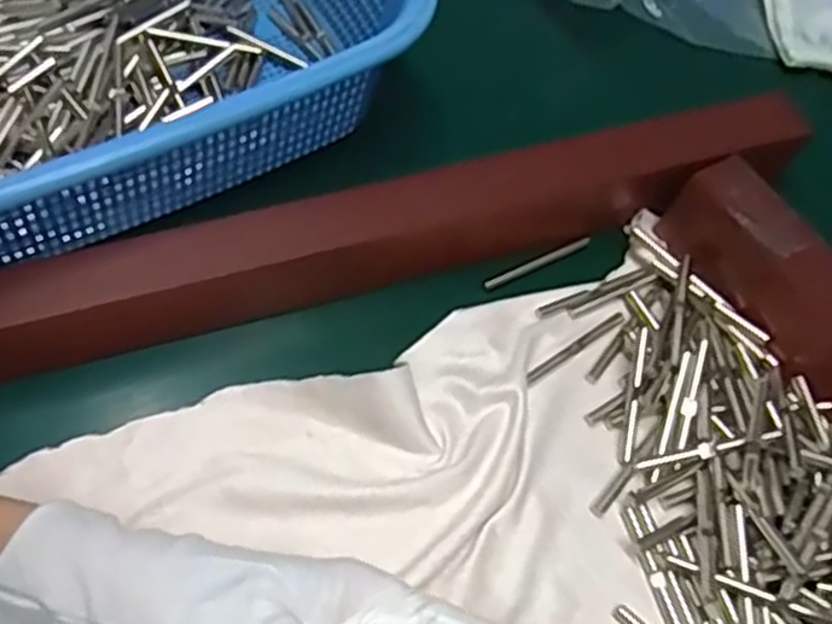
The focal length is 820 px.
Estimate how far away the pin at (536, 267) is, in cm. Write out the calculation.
Endpoints: (482, 287), (591, 239)
Real size ≈ 5.1 cm
Size in the image = sqrt((591 - 482)^2 + (287 - 239)^2) = 119 px
Depth = focal length * real size / size in the image = 820 * 5.1 / 119 = 35.1 cm
